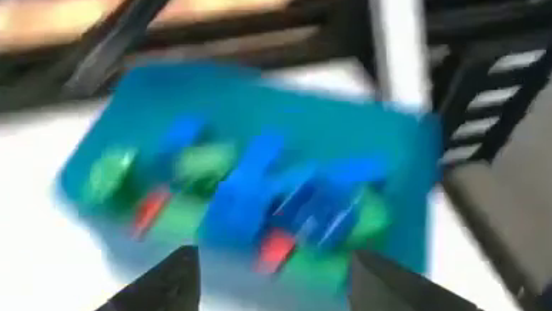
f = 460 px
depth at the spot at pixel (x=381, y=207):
0.27m.
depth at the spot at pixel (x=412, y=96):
0.35m.
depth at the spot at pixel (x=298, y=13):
0.42m.
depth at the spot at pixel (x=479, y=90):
0.47m.
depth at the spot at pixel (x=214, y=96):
0.30m.
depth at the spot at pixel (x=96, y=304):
0.25m.
